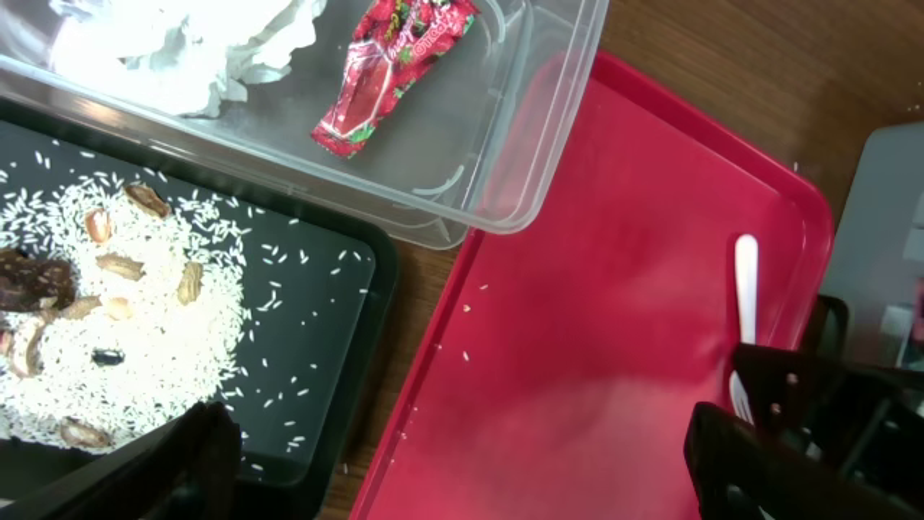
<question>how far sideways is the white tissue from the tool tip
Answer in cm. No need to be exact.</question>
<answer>left by 16</answer>
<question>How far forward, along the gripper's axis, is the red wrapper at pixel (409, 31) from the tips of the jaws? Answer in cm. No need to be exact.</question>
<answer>25</answer>
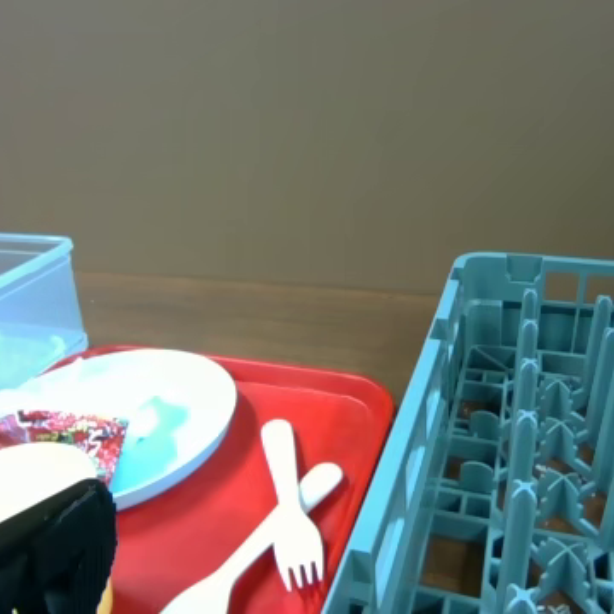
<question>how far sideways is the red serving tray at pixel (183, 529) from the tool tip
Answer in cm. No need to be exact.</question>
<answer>left by 12</answer>
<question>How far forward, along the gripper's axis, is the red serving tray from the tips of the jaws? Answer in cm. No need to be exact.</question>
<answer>17</answer>
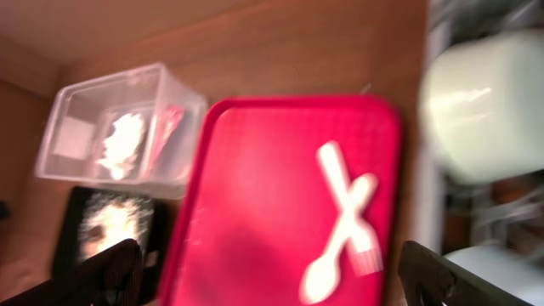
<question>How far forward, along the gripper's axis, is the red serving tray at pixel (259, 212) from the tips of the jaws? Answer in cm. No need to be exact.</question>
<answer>24</answer>
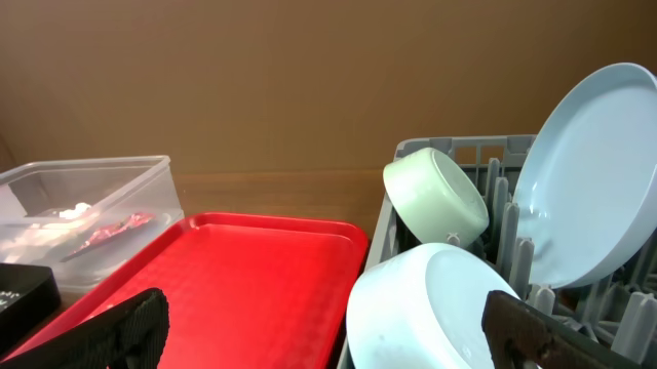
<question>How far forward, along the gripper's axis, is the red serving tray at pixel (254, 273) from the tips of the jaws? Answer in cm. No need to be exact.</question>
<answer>25</answer>
